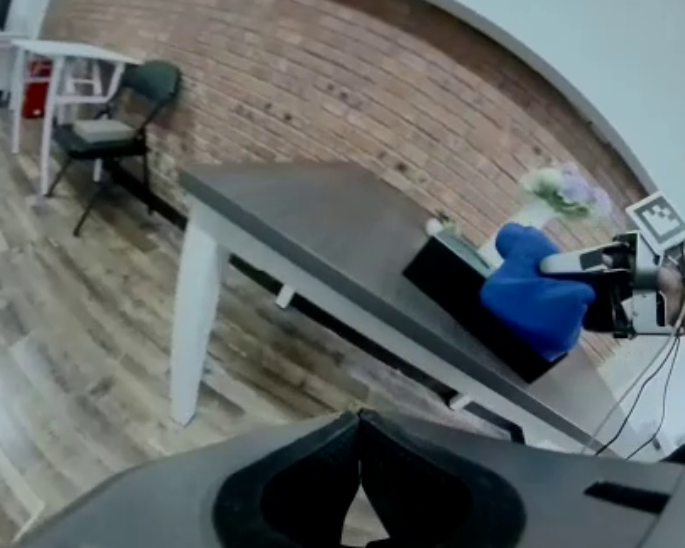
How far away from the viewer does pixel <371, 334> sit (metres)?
0.308 metres.
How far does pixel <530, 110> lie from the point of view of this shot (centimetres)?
71.5 centimetres.
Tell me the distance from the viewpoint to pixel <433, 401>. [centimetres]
122.8 centimetres.
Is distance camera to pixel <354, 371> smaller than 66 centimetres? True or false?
False.
